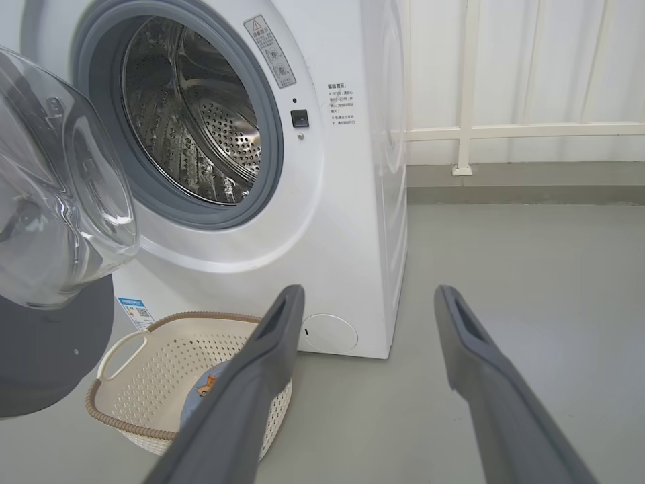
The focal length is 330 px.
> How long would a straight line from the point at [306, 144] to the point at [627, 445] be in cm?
about 63 centimetres
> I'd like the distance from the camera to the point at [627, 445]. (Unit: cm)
about 42 centimetres
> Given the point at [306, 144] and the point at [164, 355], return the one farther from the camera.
the point at [164, 355]
